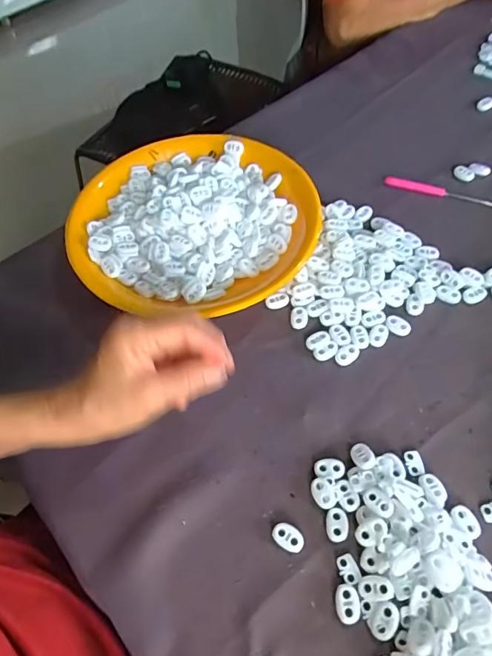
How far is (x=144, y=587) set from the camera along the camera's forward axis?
32.4 cm

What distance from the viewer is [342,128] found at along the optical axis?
597 millimetres

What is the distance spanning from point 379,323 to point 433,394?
3.07 inches

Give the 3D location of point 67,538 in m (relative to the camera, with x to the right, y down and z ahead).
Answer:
(-0.129, 0.152, 0.344)

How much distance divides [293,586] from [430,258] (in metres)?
0.318

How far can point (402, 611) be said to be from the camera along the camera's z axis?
0.303 m

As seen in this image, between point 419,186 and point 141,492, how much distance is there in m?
0.421

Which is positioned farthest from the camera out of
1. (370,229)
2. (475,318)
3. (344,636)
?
(370,229)

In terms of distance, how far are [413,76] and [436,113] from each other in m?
0.082

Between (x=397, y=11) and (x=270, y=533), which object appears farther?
(x=397, y=11)

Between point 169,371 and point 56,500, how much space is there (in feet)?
0.443

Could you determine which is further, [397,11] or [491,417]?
[397,11]

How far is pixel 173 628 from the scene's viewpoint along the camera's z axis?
1.016 ft

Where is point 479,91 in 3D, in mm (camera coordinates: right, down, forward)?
(301, -306, 617)

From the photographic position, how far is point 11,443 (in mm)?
325

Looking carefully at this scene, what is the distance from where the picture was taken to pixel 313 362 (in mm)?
414

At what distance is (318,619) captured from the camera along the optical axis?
0.309 metres

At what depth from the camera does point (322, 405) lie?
0.391 metres

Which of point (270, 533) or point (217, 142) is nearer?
point (270, 533)

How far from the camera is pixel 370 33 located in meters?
0.746

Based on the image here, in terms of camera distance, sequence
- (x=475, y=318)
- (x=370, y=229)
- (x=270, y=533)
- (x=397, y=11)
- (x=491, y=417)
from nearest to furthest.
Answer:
(x=270, y=533) → (x=491, y=417) → (x=475, y=318) → (x=370, y=229) → (x=397, y=11)

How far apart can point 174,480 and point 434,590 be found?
192mm

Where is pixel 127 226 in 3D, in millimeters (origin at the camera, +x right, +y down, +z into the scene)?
(-116, -99, 467)
